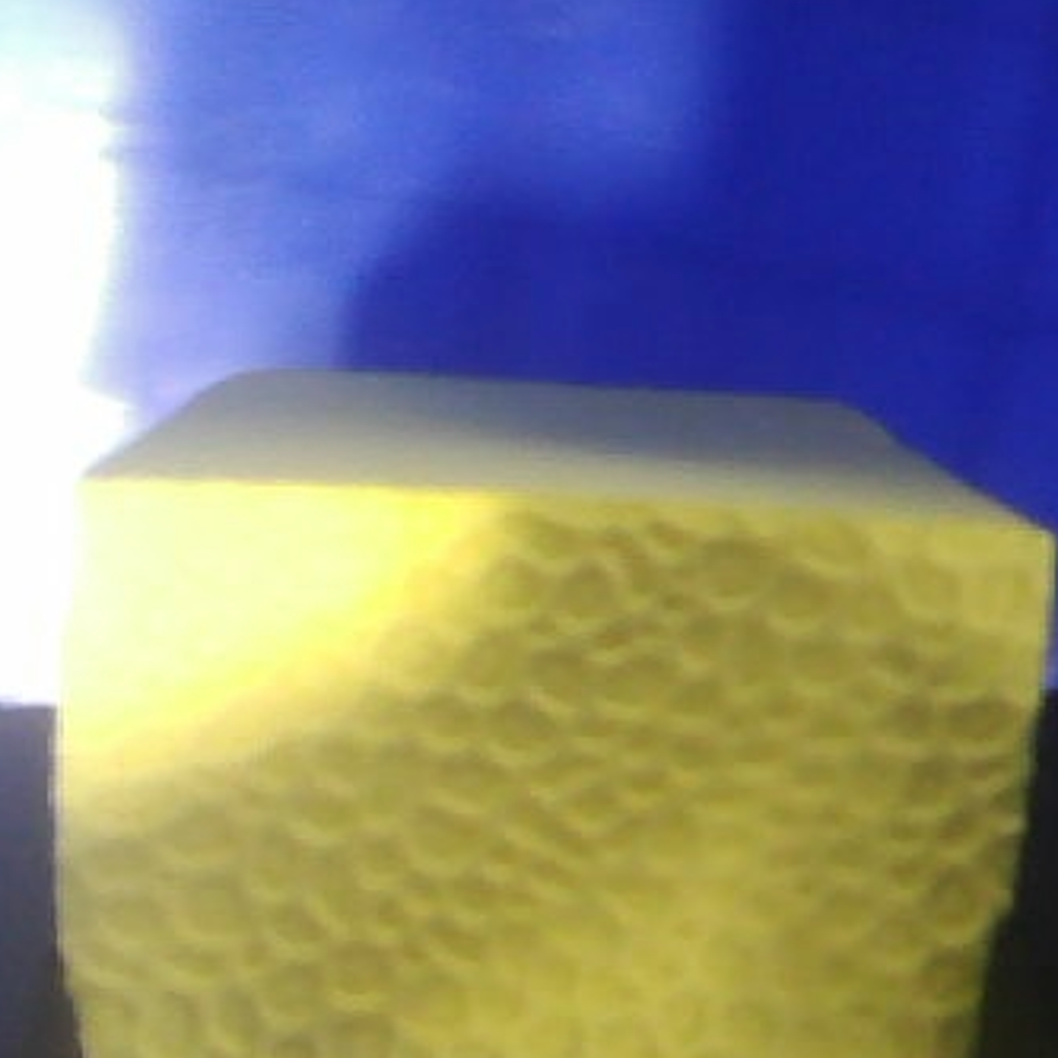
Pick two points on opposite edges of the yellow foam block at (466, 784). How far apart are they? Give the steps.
True span: about 5.5 cm
Edges: (58, 784), (1021, 784)
Span in pixels = 1021 - 58 = 963 px
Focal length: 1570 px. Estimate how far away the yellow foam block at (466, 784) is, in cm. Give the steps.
Distance from the camera = focal length * true span / span in pixels = 1570 * 5.5 / 963 = 9.0 cm
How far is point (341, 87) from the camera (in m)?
0.169
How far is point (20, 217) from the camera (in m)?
0.168
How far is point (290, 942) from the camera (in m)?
0.087
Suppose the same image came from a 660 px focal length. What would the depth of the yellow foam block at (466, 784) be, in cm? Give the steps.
Distance from the camera = focal length * true span / span in pixels = 660 * 5.5 / 963 = 3.8 cm
